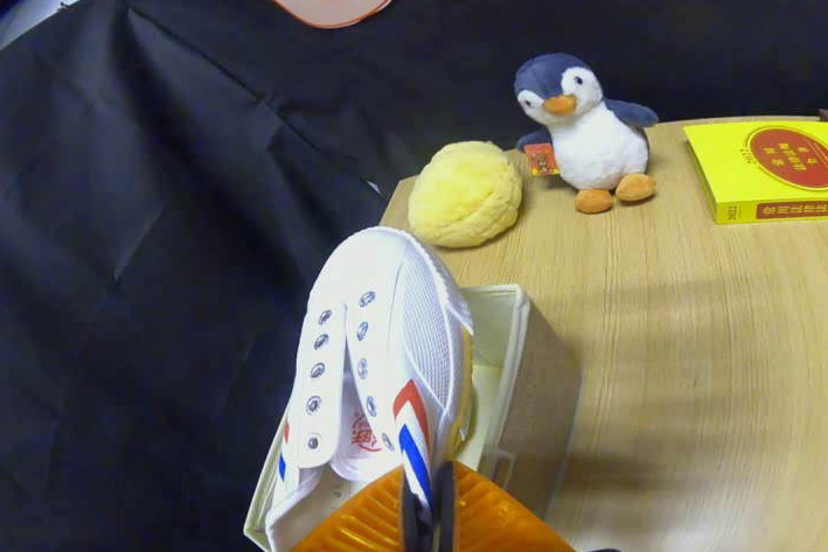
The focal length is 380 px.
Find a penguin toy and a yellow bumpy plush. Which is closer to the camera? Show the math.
Penguin toy: pixel (593, 126), depth ≈ 36.4 cm
Yellow bumpy plush: pixel (468, 190), depth ≈ 45.1 cm
Depths: 36.4 < 45.1
Closer: penguin toy
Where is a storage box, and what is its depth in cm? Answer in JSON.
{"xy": [526, 371], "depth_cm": 22.4}
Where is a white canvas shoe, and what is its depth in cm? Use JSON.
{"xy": [381, 395], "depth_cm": 14.4}
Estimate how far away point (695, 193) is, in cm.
36.8
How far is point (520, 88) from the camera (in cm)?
36.1
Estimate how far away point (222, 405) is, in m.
0.784
